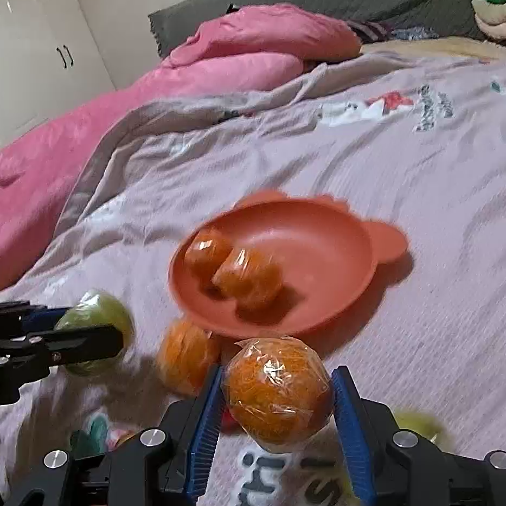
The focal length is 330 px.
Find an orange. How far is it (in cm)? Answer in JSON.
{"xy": [278, 391], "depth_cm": 9.9}
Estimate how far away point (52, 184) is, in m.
0.388
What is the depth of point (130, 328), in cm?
18.0
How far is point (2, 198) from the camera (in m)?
0.378
